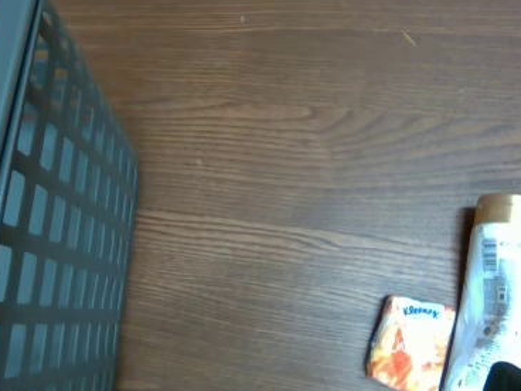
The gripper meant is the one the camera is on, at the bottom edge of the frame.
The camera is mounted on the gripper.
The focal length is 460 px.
Question: How far does the hand have to reach forward to get level with the gold cap at (510, 208), in centimeters?
Answer: 25.7

Question: quick check: the gold cap at (510, 208) left or right of the tool tip
Answer: right

